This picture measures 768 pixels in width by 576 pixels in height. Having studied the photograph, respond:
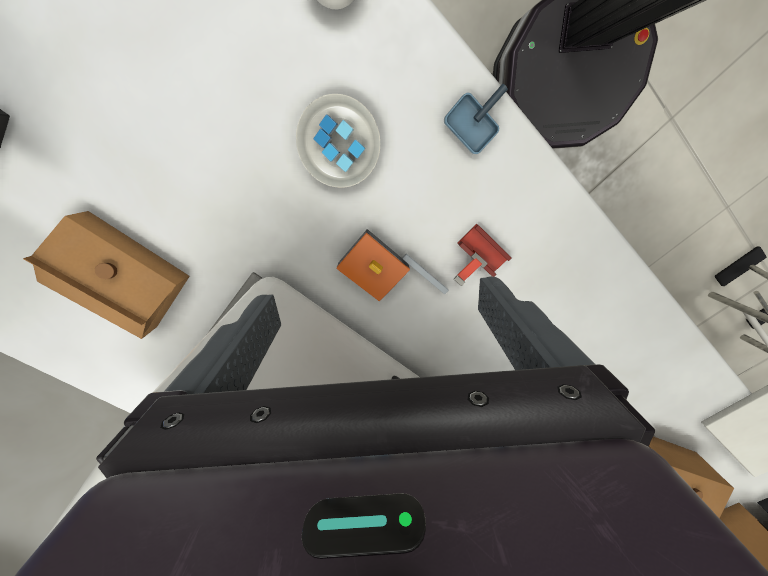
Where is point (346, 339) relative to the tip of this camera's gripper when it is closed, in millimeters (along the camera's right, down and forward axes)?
(-78, 104, 481)

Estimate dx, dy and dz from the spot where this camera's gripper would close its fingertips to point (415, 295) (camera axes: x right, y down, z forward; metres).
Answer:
(0.077, 0.010, 0.526)

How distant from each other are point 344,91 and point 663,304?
0.85 m

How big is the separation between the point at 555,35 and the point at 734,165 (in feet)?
4.01

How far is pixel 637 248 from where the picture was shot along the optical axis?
1.61 metres

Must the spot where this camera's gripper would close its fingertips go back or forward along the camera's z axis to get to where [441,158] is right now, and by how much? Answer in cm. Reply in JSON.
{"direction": "forward", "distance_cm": 40.3}

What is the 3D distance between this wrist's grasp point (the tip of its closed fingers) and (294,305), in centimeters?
47.4

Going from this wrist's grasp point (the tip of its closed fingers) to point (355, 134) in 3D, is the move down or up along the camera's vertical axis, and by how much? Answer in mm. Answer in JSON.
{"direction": "up", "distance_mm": 288}

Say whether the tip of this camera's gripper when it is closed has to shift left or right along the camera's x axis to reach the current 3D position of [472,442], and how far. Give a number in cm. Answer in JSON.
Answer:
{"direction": "right", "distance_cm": 2.1}

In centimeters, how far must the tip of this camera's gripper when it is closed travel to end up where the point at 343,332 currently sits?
50.9

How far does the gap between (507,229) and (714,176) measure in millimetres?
1655

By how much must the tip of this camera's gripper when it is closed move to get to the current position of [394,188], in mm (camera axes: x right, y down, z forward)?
(24, -205, 425)

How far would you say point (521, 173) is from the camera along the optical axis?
57.9 cm

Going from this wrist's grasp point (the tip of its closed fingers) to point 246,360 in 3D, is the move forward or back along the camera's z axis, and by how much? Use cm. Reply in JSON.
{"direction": "back", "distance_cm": 3.9}

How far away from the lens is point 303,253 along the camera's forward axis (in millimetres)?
644

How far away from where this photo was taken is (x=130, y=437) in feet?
0.22

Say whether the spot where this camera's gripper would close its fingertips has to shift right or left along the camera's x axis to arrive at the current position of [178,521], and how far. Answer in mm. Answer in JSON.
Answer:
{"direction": "left", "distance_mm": 30}

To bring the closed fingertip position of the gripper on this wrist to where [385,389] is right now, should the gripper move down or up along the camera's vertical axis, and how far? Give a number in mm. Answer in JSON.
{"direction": "down", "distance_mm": 17}

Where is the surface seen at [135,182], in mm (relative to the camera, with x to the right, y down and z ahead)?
(-485, -206, 579)

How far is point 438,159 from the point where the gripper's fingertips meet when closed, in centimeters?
48.9
